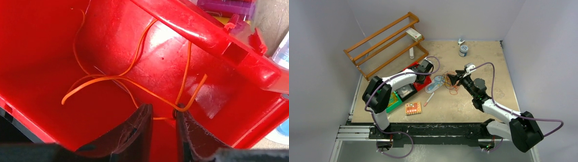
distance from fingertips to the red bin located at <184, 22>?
8.4 cm

